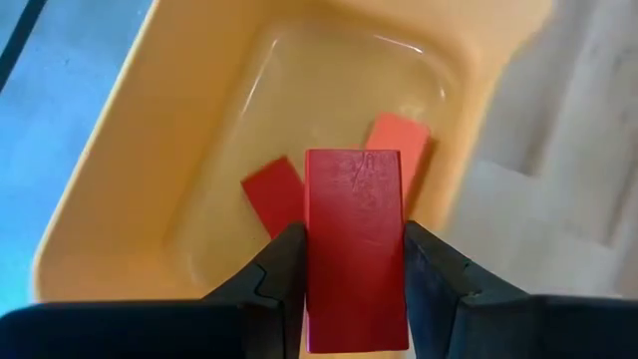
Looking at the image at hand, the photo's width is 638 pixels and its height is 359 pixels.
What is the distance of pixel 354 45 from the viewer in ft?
0.61

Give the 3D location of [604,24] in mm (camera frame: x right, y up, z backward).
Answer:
(159, 88, -179)

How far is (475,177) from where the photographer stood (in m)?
0.18

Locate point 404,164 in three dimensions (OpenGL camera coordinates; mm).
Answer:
(43, 9, -167)

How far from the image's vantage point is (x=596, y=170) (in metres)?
0.17

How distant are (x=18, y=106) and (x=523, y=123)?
1.026 feet

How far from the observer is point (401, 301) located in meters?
0.09

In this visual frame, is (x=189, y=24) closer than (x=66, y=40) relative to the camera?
Yes

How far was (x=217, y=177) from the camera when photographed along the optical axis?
0.606ft

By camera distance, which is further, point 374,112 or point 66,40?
point 66,40

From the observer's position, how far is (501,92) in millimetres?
181

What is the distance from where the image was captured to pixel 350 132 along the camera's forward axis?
18.3 centimetres

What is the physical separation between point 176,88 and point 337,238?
11.0 cm

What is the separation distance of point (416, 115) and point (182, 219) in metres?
0.14

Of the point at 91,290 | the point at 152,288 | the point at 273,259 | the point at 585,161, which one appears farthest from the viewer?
the point at 585,161

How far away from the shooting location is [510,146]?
17.7cm

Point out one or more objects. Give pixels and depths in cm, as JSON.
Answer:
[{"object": "yellow tray", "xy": [119, 189], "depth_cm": 13.5}]

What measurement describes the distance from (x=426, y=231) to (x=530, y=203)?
0.373 ft
